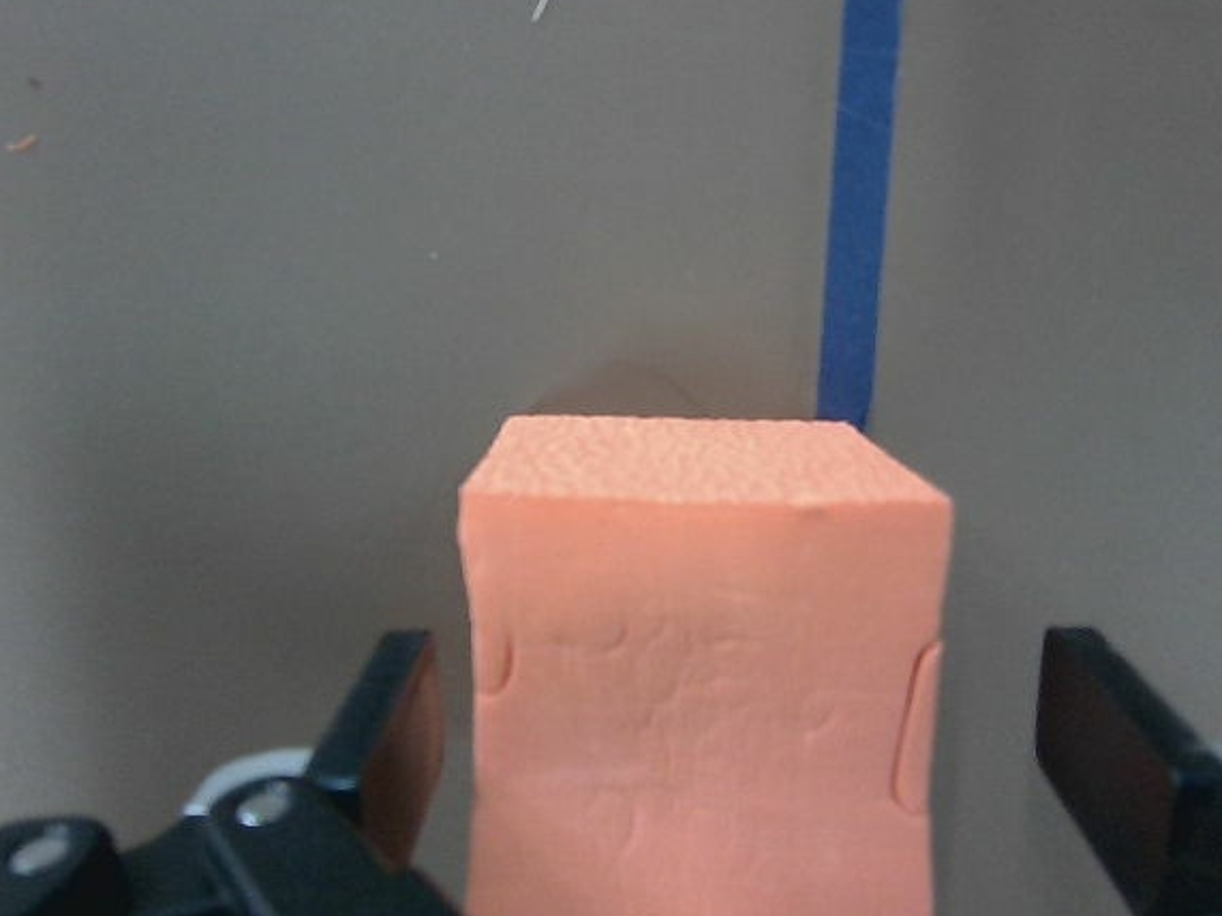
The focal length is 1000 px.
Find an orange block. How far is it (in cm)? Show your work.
Location: (705, 596)
Opposite edges: (476, 675), (936, 675)
Apparent size = 936 − 476 = 460 px
Real size ≈ 5.4 cm
Depth = focal length × real size / apparent size = 1000 × 5.4 / 460 = 11.7 cm
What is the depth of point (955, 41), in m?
0.17
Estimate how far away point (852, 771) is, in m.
0.12
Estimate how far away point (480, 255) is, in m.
0.17
